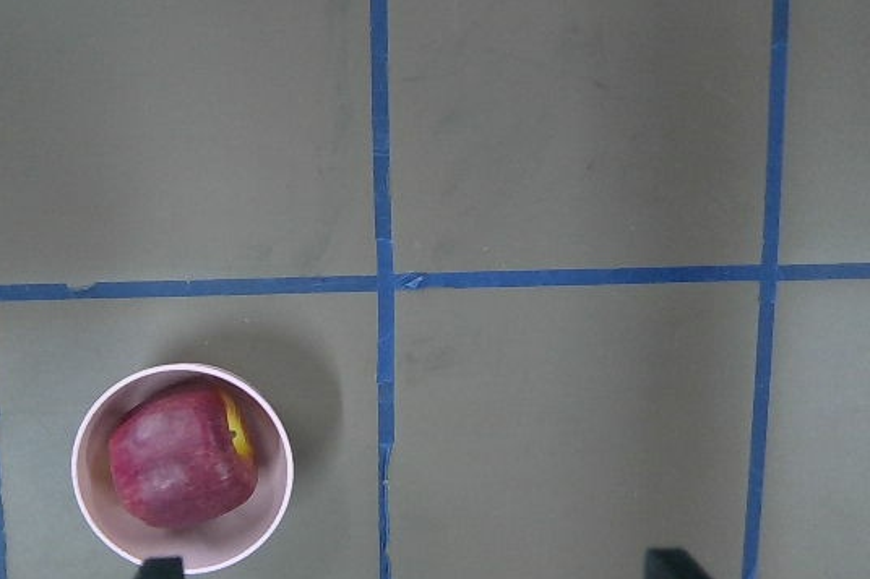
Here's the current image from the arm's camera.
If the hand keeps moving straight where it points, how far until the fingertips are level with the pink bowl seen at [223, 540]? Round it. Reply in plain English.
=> The approach depth from the fingertips to the pink bowl is about 10 inches.
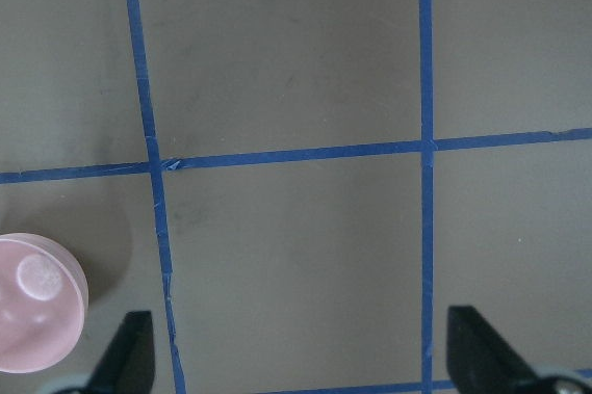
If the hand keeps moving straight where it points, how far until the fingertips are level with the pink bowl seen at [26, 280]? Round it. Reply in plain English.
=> The approach depth from the fingertips to the pink bowl is about 11 inches.
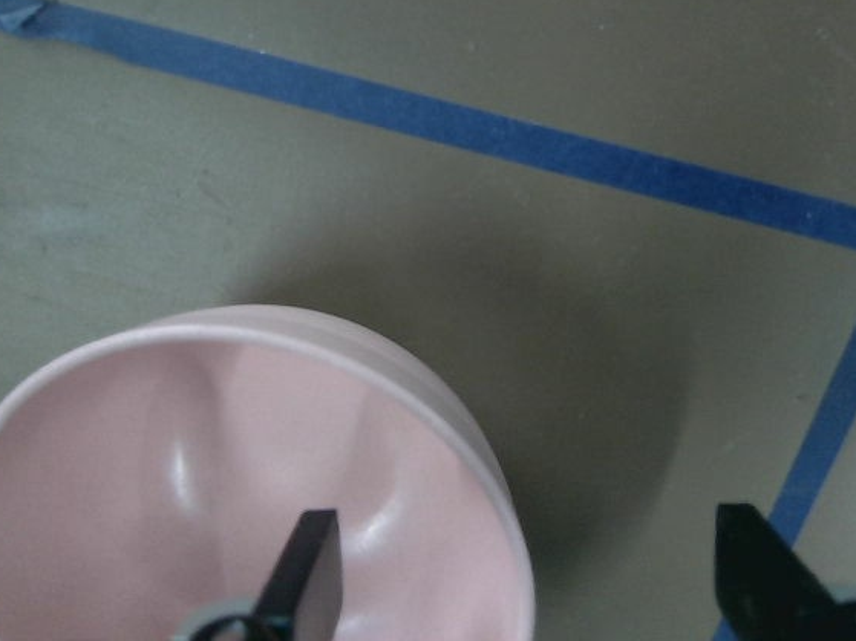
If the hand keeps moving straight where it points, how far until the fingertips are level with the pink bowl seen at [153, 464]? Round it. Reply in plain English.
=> The approach depth from the fingertips to the pink bowl is about 1 inch.
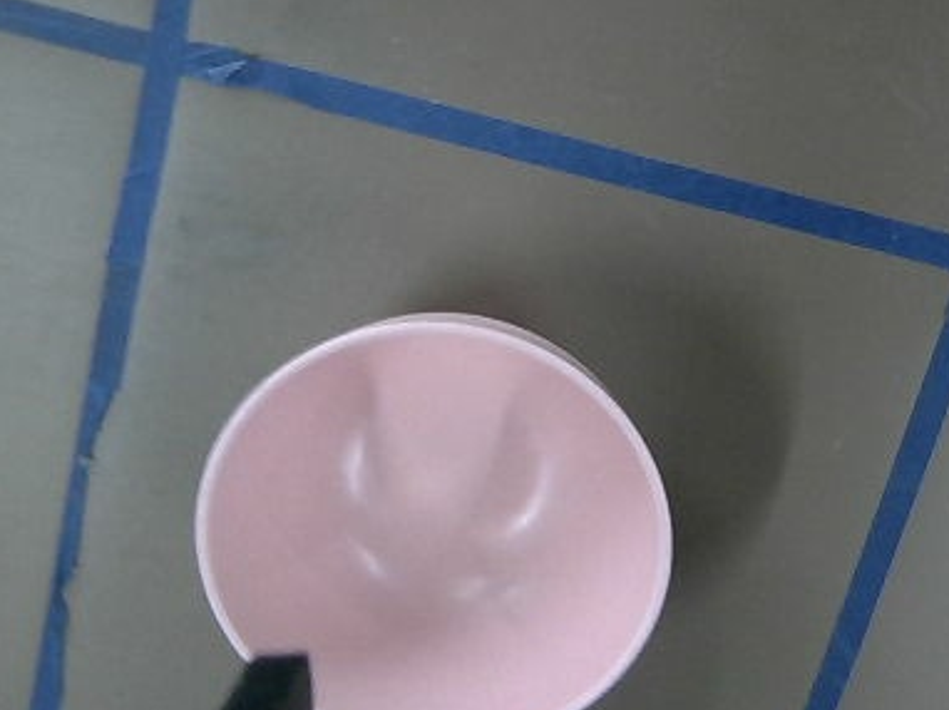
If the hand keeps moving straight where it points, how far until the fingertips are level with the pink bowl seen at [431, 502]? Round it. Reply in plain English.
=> The approach depth from the fingertips to the pink bowl is about 7 inches.
